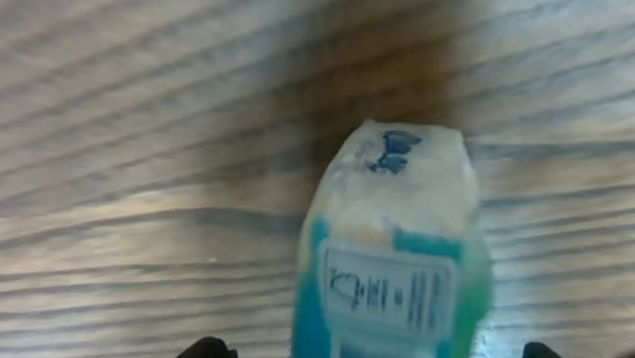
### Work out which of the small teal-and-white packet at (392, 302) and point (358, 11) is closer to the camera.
Checking the small teal-and-white packet at (392, 302) against point (358, 11), the one with less depth is the small teal-and-white packet at (392, 302).

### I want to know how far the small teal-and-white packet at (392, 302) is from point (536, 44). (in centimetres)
The Euclidean distance from the small teal-and-white packet at (392, 302) to point (536, 44) measures 6.3 centimetres.

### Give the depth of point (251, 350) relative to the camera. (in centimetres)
The camera is separated from point (251, 350) by 14.2 centimetres.

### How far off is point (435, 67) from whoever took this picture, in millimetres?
Along the camera's viewing axis, point (435, 67) is 107 millimetres out.

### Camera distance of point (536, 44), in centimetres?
Point (536, 44) lies at roughly 10.1 centimetres from the camera.

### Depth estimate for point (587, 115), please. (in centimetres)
The camera is separated from point (587, 115) by 10.4 centimetres.

